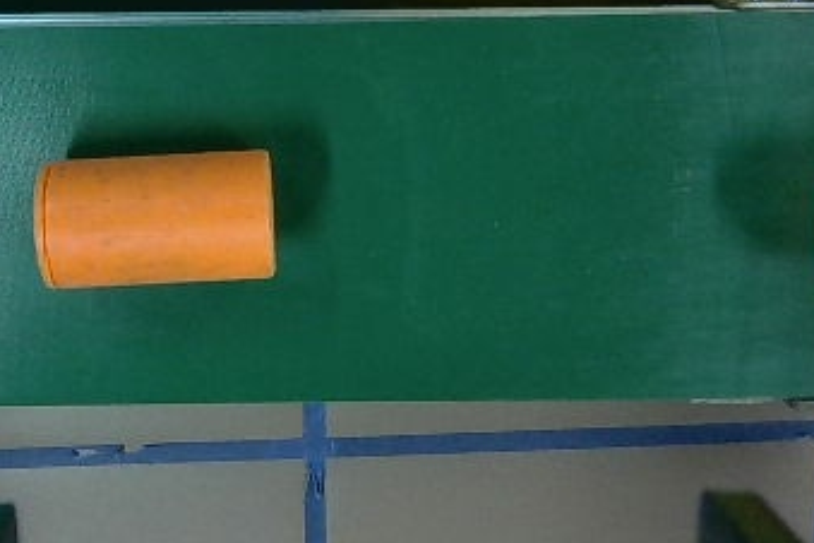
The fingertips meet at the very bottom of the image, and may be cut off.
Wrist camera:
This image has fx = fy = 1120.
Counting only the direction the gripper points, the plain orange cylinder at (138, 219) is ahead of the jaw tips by 22.7 centimetres.
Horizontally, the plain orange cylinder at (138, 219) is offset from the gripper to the left.
